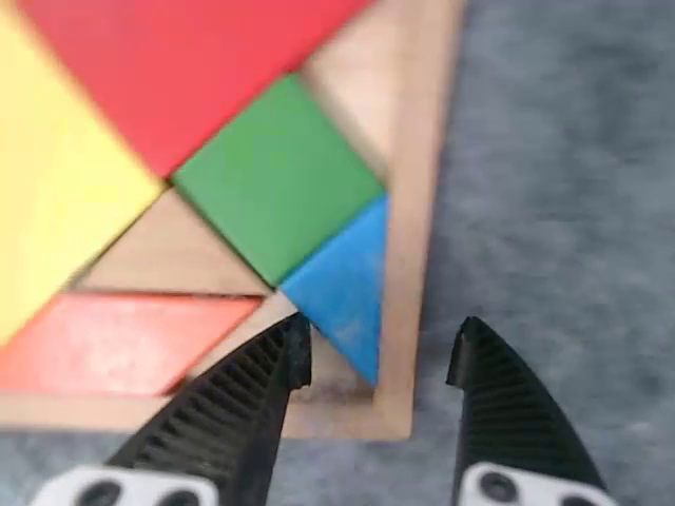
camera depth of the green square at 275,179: 4.9 in
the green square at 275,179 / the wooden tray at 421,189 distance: 1.5 in
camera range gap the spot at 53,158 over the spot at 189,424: 1.3 in
